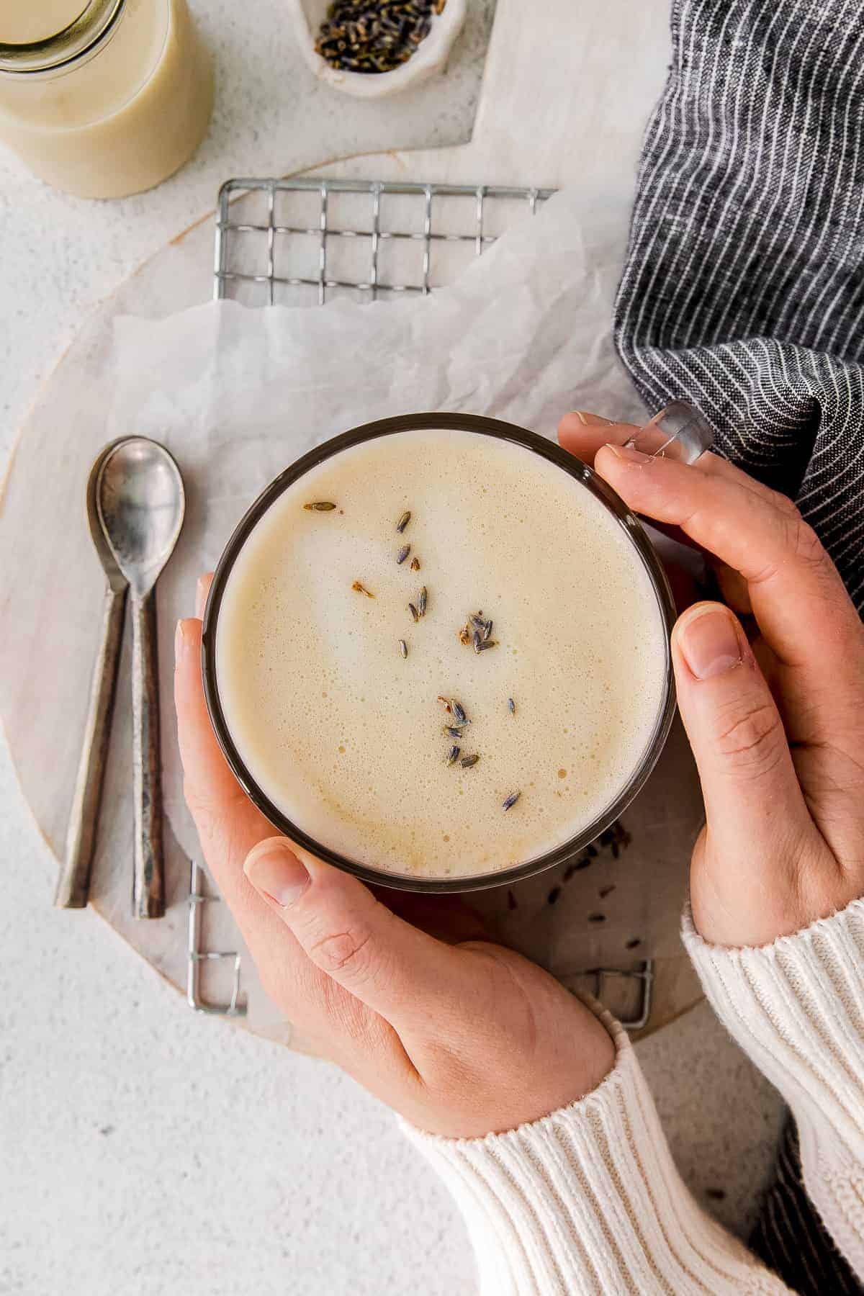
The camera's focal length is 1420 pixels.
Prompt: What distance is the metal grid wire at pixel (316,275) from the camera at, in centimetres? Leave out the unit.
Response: 35.6

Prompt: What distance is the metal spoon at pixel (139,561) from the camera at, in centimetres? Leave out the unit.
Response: 34.7

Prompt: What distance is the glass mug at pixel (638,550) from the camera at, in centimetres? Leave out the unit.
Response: 29.0

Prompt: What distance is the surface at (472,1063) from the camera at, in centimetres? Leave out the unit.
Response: 31.3

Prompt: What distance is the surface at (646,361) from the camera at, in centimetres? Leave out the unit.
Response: 33.1

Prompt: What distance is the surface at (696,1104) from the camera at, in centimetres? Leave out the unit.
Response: 38.3

